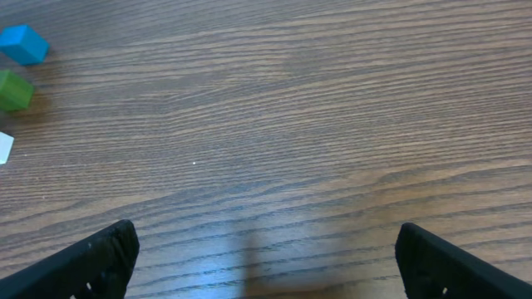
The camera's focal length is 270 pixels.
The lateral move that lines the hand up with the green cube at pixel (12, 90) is 24 cm to the left.
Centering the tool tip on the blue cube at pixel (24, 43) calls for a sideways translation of 25 cm to the left.
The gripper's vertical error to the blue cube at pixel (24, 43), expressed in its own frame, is 4 cm up.
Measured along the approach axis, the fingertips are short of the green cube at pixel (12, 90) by 17 cm.
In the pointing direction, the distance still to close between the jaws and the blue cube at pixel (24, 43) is 22 cm.
